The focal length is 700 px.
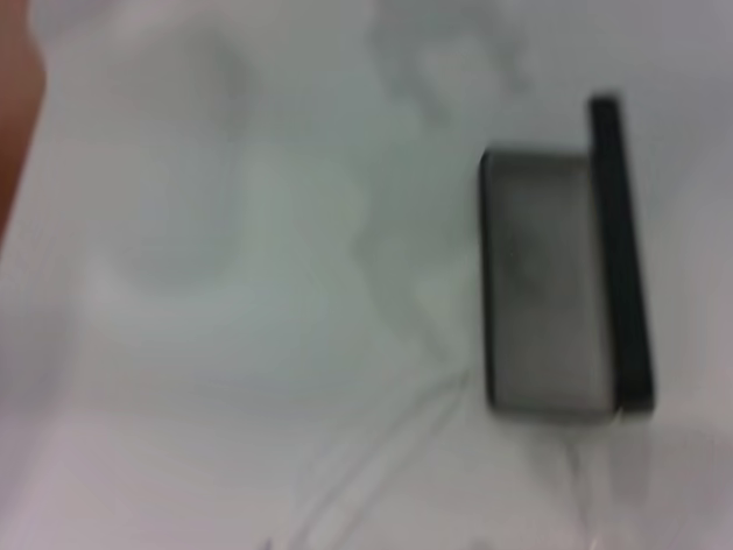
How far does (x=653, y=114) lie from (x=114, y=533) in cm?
39.5

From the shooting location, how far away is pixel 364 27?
0.47m

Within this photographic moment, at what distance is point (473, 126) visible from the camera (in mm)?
440

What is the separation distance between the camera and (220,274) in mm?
383

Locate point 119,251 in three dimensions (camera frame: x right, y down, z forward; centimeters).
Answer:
(-13.4, -1.3, 38.5)

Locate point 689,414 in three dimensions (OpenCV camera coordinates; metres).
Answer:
(0.176, 0.076, 0.386)

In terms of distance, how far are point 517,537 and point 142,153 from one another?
0.29 m

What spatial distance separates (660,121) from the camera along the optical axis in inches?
17.86

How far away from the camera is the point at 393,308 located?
385mm

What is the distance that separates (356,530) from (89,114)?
0.28 metres

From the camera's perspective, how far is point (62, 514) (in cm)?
33.7

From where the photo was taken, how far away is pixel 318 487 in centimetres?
35.1

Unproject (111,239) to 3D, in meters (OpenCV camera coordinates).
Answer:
(-0.139, -0.019, 0.387)

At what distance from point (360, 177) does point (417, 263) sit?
0.208 ft

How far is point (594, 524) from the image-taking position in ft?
1.18

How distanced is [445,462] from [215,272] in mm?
158

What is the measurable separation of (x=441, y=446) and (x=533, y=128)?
21.0 centimetres

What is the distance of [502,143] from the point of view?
1.440 feet
